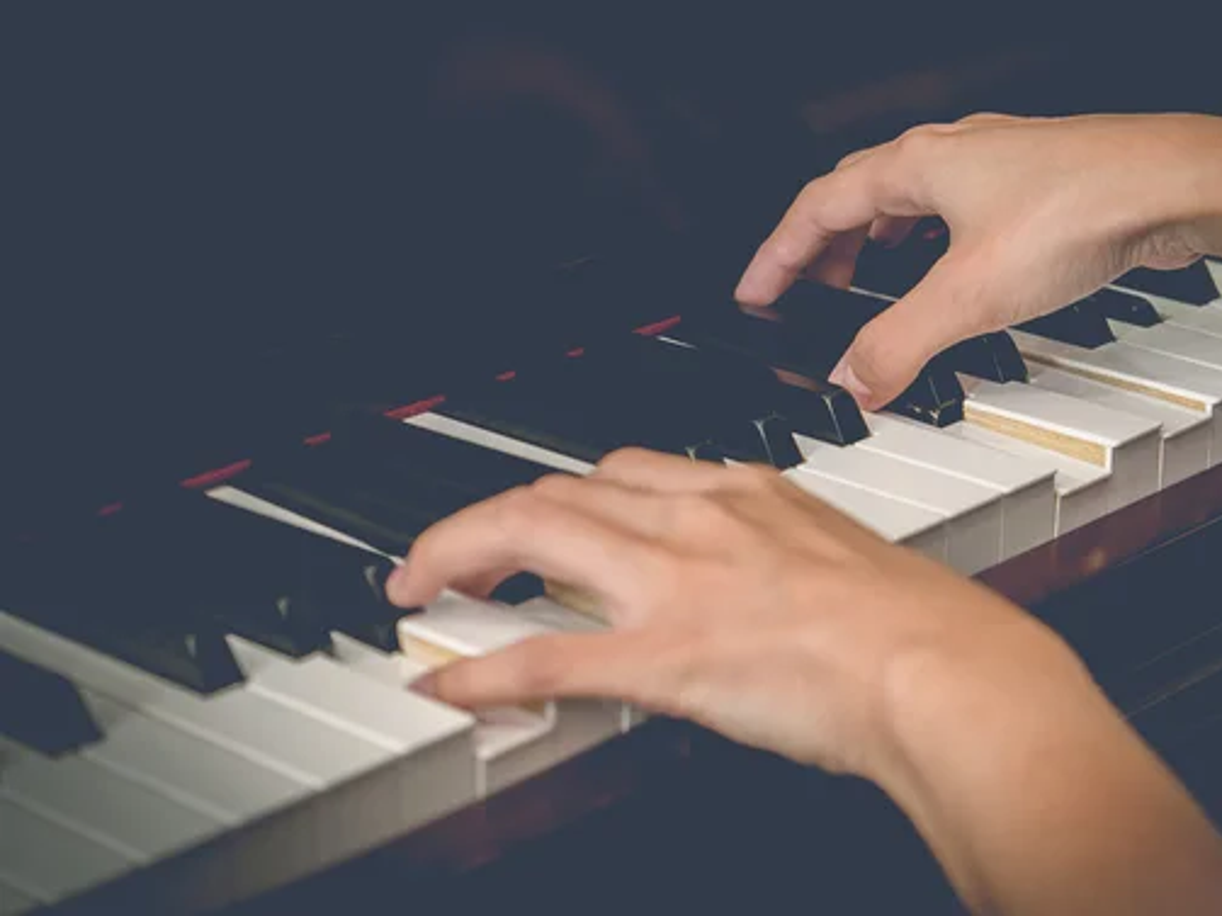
Quick check: how far is the white key @ <1162, 385> from the black key @ <581, 414>?
roughly 16.5 cm
